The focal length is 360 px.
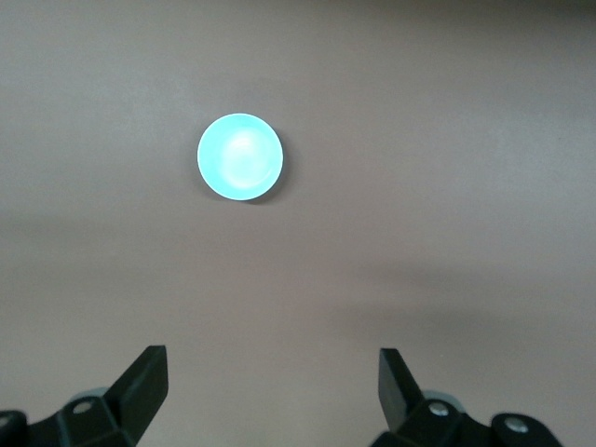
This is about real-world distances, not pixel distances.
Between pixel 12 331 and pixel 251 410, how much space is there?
412 millimetres

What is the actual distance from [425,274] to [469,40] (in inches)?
13.95

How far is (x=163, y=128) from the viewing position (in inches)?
21.27

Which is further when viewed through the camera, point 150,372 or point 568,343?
point 568,343

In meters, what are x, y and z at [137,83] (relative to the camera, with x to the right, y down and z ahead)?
(-0.242, -0.211, 0.532)

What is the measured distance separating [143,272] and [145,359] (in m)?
0.477

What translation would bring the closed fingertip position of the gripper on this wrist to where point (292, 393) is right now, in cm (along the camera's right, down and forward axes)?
(-0.2, 22.0, 43.1)

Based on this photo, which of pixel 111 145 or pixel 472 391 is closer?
pixel 111 145

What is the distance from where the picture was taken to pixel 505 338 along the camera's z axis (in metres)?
0.579

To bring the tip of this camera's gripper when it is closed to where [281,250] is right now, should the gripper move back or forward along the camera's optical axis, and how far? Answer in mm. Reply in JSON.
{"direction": "forward", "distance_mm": 400}

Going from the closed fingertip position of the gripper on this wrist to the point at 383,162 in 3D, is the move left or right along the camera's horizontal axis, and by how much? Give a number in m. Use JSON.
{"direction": "right", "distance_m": 0.136}

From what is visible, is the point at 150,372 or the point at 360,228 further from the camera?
the point at 360,228

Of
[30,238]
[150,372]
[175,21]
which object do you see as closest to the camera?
[150,372]

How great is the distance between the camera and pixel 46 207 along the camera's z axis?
555mm

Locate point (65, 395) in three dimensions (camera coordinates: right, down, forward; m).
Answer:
(-0.394, 0.286, 0.599)

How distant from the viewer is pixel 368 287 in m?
0.571

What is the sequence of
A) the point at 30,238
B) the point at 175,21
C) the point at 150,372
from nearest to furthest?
the point at 150,372 < the point at 175,21 < the point at 30,238

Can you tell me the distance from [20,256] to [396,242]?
1.951ft

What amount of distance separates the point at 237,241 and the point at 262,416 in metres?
0.300

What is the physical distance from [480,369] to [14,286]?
0.768 meters

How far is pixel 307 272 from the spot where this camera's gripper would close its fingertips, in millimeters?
405

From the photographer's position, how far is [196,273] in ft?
1.867

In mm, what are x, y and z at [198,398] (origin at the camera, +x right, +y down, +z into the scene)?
(-170, 289, 598)

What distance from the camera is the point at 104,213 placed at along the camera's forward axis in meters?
0.557

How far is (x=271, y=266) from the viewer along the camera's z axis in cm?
56.7

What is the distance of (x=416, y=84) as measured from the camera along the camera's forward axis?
531 millimetres

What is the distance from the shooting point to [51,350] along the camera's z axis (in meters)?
0.588
